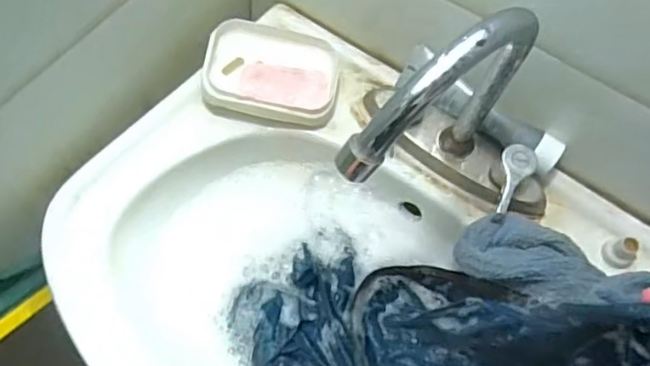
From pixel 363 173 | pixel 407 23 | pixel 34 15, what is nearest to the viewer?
pixel 363 173

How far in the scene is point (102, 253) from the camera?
0.50 m

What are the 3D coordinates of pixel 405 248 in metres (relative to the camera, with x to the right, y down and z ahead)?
(0.073, 0.060, 0.575)

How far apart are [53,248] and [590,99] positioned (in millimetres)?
437

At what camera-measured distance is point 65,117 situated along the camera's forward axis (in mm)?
476

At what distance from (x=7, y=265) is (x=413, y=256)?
350mm

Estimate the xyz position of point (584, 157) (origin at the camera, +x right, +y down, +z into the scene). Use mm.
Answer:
(220, -21, 543)

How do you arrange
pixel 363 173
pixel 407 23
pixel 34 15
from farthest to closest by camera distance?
1. pixel 407 23
2. pixel 34 15
3. pixel 363 173

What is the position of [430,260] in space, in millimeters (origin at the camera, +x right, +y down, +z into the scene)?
(96, 70, 572)

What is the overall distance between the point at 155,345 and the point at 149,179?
14.1 cm

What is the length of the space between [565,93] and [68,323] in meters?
0.42

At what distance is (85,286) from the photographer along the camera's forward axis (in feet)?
1.57

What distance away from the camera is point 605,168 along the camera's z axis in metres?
0.54

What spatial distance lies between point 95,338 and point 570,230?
1.340 ft

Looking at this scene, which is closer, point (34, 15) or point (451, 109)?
point (34, 15)

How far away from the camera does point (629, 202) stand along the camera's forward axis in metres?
0.56

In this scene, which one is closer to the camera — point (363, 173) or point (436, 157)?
point (363, 173)

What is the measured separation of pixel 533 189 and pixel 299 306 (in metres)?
0.23

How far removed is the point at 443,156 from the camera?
0.55 meters

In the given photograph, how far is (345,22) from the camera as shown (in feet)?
1.93

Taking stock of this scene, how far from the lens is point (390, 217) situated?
0.58 meters

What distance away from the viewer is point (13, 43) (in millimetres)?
400
